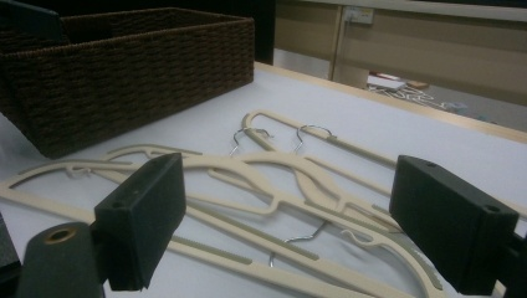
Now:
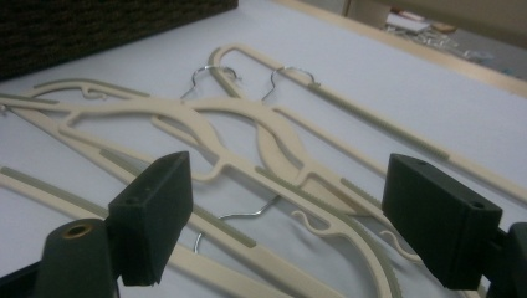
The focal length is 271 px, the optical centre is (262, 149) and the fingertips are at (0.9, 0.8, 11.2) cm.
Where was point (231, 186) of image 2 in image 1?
[286, 218]
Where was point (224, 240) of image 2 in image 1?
[293, 256]
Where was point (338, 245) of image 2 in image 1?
[381, 255]
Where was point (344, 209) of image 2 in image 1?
[380, 227]
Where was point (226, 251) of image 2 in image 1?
[296, 265]
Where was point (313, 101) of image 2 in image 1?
[334, 150]
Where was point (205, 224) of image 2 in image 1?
[275, 246]
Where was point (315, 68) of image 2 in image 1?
[328, 125]
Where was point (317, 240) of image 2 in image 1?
[364, 253]
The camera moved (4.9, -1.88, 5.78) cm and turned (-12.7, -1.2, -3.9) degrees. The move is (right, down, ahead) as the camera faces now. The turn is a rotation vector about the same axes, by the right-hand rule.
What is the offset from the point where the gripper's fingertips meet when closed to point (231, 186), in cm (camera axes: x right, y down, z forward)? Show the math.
In image 1: (286, 218)
Lens distortion: small
With the camera's turn undone = (286, 218) rotated by (12.7, 1.2, 3.9) degrees = (288, 158)
Shift in x = 288 - 231 = 57 px
Pixels from centre = 288 - 262 = 26 px
Depth = (focal length · move right - pixels from centre · move ahead) / shift = (271 · 4.9 - 26 · 5.78) / 57 = (1327.9 - 150.28) / 57 = 1177.62 / 57 = 20.7 cm
Right of the camera = (x - centre x) · depth / focal length = (231 - 262) · 20.7 / 271 = -2.4 cm
Down from the camera = (y - centre y) · depth / focal length = (186 - 149) · 20.7 / 271 = 2.8 cm
Offset = (right, down, depth) - fingertips = (-2.4, 2.8, 20.7) - (0.9, 0.8, 11.2) = (-3.3, 2.0, 9.5) cm
Between the fingers? no
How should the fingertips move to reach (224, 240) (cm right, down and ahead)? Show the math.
In image 1: (293, 256)
Lens distortion: small
With the camera's turn undone = (293, 256) rotated by (12.7, 1.2, 3.9) degrees = (292, 193)
Shift in x = 292 - 224 = 68 px
Pixels from centre = 292 - 262 = 30 px
Depth = (focal length · move right - pixels from centre · move ahead) / shift = (271 · 4.9 - 30 · 5.78) / 68 = (1327.9 - 173.4) / 68 = 1154.5 / 68 = 17.0 cm
Right of the camera = (x - centre x) · depth / focal length = (224 - 262) · 17.0 / 271 = -2.4 cm
Down from the camera = (y - centre y) · depth / focal length = (240 - 149) · 17.0 / 271 = 5.7 cm
Offset = (right, down, depth) - fingertips = (-2.4, 5.7, 17.0) - (0.9, 0.8, 11.2) = (-3.3, 4.9, 5.8) cm
Between the fingers? no
